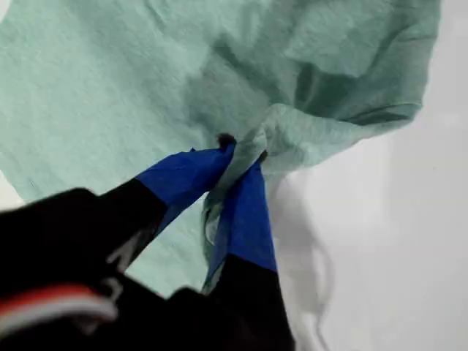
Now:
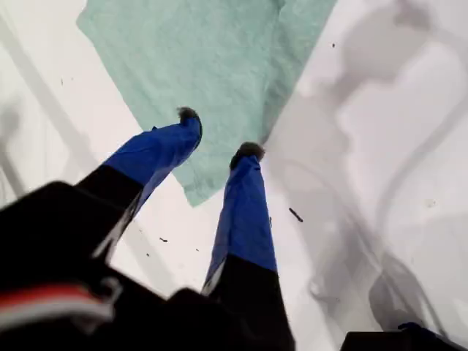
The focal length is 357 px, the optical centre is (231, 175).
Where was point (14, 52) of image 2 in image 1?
out of view
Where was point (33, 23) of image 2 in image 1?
out of view
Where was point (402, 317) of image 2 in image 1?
out of view
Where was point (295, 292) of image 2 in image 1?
out of view
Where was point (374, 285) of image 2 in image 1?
out of view
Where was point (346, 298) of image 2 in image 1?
out of view
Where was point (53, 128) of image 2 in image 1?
out of view
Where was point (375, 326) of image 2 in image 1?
out of view
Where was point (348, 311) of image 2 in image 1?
out of view
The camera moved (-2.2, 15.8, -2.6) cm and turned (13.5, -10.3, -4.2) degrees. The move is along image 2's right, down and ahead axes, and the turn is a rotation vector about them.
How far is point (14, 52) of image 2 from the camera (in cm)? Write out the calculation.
Match in image 1: out of view, so can't triangulate
Depth by eye: about 45.5 cm
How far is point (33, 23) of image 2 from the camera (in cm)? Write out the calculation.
Match in image 1: out of view, so can't triangulate
Depth by eye: about 42.7 cm
